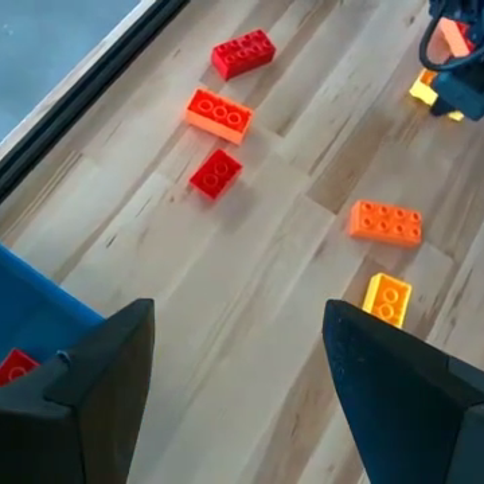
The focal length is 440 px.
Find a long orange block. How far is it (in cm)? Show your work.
Location: (218, 114)
Endpoints: (189, 102), (248, 129)
Size in the image = √((248 - 189)² + (129 - 102)²) = 65 px
Physical size ≈ 6.7 cm
Depth = focal length · physical size / size in the image = 440 · 6.7 / 65 = 45.4 cm
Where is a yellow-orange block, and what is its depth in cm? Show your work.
Location: (387, 295)
Endpoints: (368, 292), (406, 306)
Size in the image = √((406 - 368)² + (306 - 292)²) = 40 px
Physical size ≈ 3.7 cm
Depth = focal length · physical size / size in the image = 440 · 3.7 / 40 = 40.7 cm
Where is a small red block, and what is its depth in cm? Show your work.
Location: (214, 176)
Endpoints: (200, 192), (231, 158)
Size in the image = √((231 - 200)² + (192 - 158)²) = 46 px
Physical size ≈ 4.6 cm
Depth = focal length · physical size / size in the image = 440 · 4.6 / 46 = 44.0 cm
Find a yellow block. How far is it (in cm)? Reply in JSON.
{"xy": [417, 92], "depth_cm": 49.3}
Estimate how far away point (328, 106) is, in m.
0.482
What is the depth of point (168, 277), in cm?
40.6
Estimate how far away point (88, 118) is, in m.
0.450
